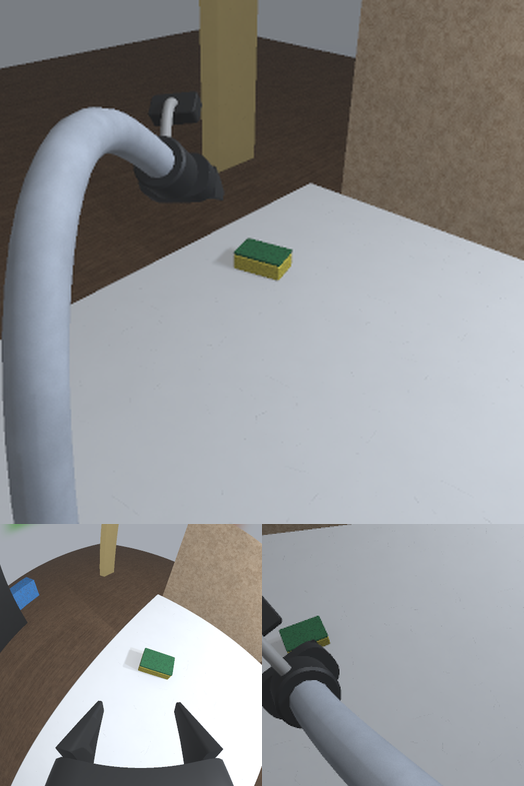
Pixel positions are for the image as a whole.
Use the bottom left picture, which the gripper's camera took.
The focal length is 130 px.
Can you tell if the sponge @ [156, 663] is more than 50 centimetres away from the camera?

no

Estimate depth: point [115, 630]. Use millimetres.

roughly 1498 millimetres

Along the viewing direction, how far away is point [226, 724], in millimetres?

roughly 277 millimetres

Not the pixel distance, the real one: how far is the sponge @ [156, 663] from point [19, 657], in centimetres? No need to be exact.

roughly 171 centimetres

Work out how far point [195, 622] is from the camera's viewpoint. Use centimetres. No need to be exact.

roughly 48 centimetres

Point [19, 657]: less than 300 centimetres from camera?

yes

